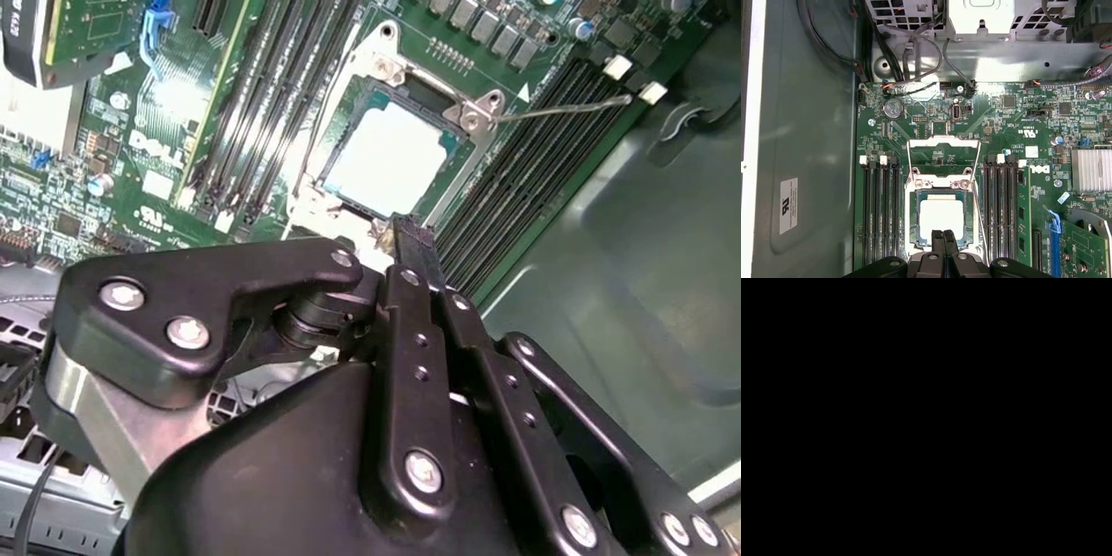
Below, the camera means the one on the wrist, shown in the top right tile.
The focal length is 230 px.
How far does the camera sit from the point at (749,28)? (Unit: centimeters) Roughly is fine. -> 11 centimeters
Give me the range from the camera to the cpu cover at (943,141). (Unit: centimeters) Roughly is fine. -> 24 centimeters
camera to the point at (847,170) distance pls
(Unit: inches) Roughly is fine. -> 9 inches
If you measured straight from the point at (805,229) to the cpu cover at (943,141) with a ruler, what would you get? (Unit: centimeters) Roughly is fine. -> 14 centimeters
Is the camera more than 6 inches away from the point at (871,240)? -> Yep
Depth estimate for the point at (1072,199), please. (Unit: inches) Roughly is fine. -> 9 inches
